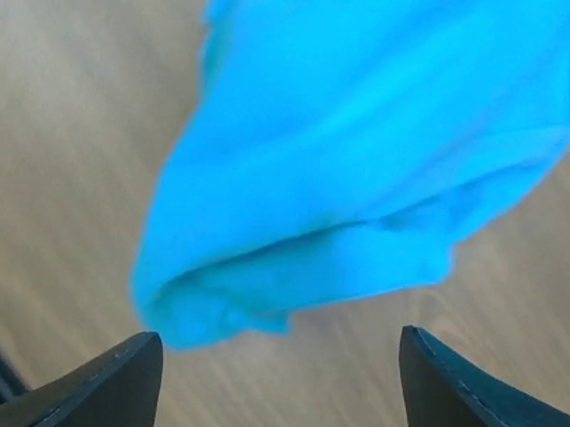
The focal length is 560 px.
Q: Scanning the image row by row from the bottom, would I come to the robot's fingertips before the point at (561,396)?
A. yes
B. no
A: B. no
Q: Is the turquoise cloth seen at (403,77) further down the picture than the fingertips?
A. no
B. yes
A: A. no
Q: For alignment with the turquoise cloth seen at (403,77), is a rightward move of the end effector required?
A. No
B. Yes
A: B. Yes
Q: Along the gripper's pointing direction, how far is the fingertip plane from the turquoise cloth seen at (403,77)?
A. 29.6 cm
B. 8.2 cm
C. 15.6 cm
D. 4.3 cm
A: B. 8.2 cm
